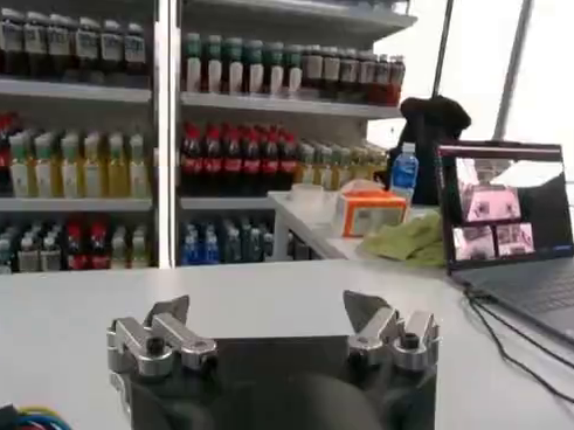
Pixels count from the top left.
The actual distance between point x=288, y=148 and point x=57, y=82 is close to 79cm.
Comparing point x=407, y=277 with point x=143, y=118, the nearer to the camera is point x=407, y=277.
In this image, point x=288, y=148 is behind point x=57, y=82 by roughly 26cm.
